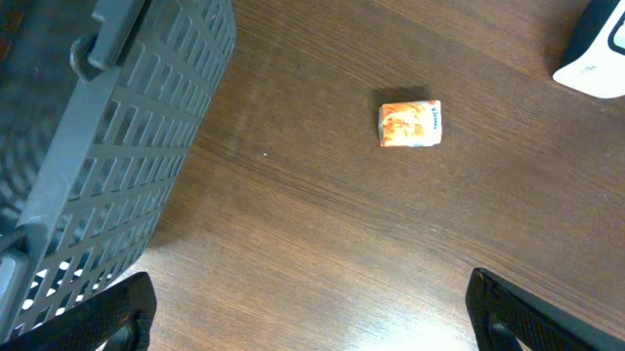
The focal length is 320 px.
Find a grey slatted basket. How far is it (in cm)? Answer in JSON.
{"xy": [116, 146], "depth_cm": 21.0}
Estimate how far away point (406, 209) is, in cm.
42.5
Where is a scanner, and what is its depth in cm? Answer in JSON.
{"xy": [597, 57], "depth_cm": 36.6}
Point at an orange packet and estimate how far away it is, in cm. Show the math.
Pixel: (410, 124)
Opposite edges: (378, 123), (441, 123)
Size in pixels = 441 - 378 = 63 px
Real size: about 7.9 cm
Distance = focal length * real size / size in pixels = 320 * 7.9 / 63 = 40.1 cm
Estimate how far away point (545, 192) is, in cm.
43.0
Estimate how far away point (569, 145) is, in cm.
42.9
